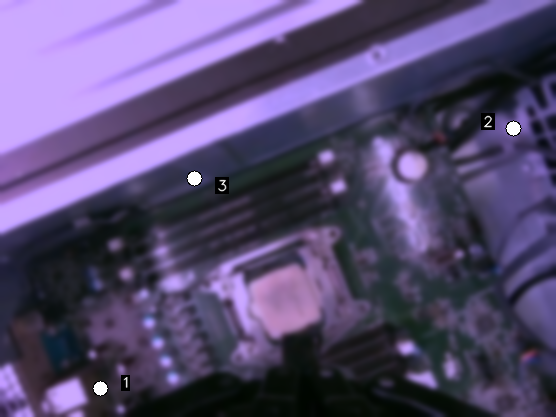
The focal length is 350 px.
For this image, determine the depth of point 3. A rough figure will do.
205 millimeters
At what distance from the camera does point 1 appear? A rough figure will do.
235 millimeters
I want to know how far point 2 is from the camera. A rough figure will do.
256 millimeters
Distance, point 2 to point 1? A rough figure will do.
352 millimeters
